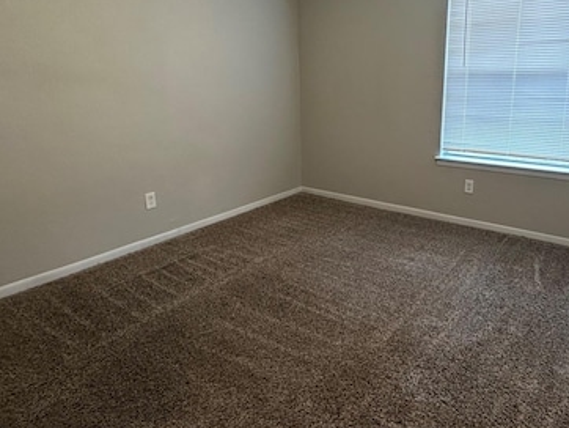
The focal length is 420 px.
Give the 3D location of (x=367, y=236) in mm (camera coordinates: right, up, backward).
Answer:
(679, -170, -3315)

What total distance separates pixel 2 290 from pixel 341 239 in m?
2.17

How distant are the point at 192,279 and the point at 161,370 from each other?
2.75 ft

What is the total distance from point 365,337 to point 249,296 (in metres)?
0.76

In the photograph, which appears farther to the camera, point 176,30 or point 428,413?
point 176,30

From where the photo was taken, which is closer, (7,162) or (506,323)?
(506,323)

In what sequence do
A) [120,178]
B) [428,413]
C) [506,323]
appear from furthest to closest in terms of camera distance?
1. [120,178]
2. [506,323]
3. [428,413]

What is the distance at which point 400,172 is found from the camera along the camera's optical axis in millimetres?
3729

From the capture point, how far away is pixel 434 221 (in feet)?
11.7

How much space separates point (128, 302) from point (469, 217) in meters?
2.60

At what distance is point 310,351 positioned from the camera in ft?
6.76

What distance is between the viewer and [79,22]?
2700 millimetres

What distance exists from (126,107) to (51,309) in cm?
135

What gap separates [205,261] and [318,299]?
0.96 metres

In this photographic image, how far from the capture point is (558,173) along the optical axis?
2.78m

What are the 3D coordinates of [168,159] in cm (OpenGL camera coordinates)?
(-87, 44, -338)

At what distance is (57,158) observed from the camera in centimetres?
281

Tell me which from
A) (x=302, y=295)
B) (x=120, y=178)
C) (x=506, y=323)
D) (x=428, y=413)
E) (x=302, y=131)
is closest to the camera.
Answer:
(x=428, y=413)

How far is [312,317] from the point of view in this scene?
232cm

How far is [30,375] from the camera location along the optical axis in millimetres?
2099

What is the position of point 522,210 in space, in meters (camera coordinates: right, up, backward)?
(1.87, 0.03, -3.05)

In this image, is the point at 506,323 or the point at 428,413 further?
the point at 506,323

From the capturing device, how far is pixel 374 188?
3977 millimetres
